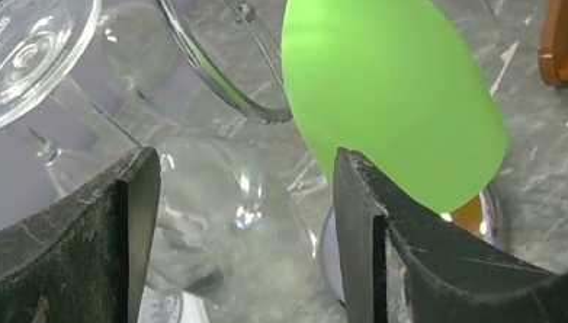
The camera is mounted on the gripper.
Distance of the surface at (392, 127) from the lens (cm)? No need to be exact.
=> about 24 cm
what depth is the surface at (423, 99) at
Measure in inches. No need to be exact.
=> about 9 in
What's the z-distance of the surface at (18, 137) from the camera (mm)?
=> about 791 mm
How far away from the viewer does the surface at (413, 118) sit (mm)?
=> about 238 mm
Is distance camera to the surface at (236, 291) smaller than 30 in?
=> yes
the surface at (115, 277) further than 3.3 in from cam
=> yes
